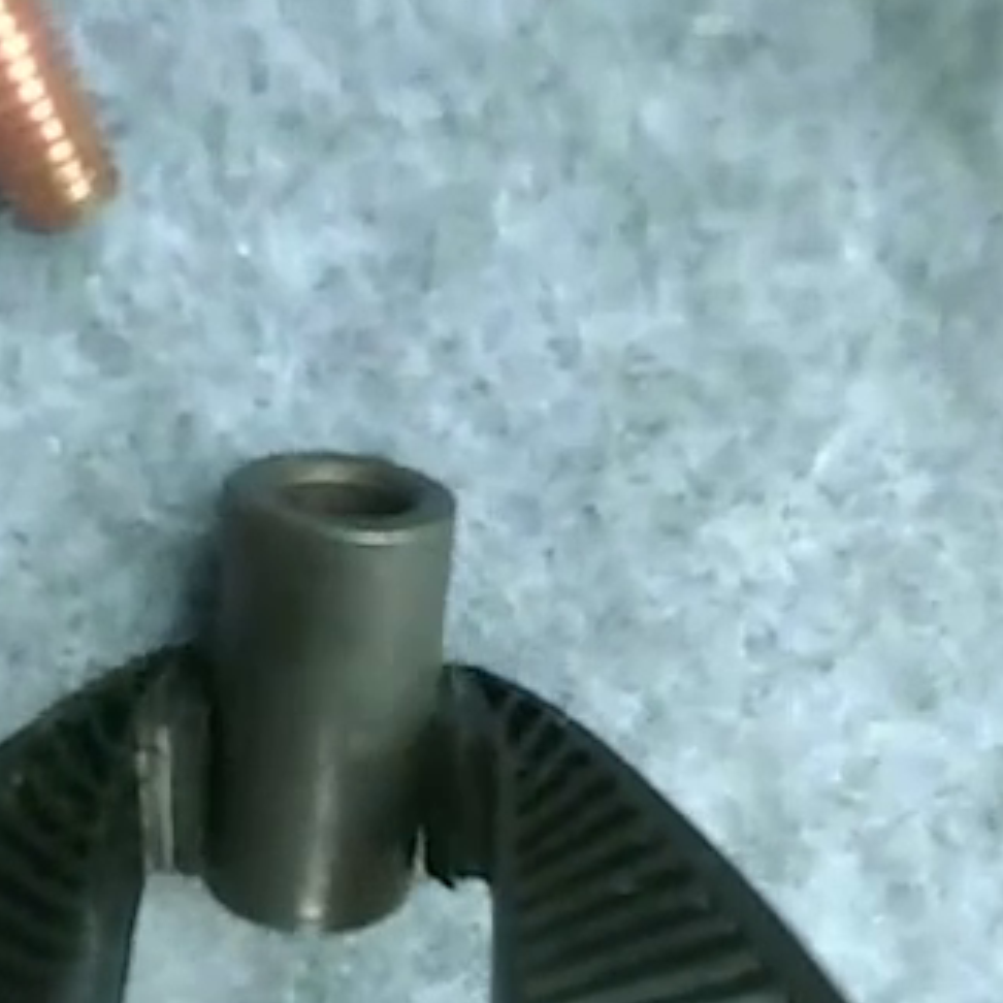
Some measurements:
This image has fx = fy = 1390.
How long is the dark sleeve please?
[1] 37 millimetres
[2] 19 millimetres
1
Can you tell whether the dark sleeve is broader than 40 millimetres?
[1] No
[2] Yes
1
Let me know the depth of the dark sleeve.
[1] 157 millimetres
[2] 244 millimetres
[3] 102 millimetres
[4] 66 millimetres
3
